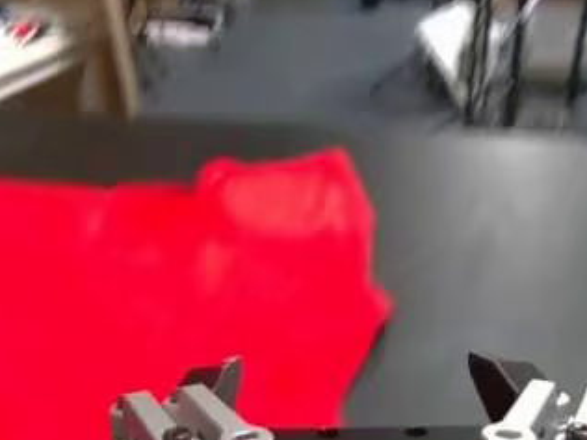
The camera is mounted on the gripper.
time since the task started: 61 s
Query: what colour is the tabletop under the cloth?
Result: it's a dark grey, almost black.
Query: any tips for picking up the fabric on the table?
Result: pinch a raised fold and lift slowly
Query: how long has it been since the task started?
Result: 61 seconds
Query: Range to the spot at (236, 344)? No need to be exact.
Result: The spot at (236, 344) appears at a camera distance of 15 inches.
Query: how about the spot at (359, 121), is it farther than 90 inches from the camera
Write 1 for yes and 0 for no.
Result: 1
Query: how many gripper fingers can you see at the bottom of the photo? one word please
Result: two
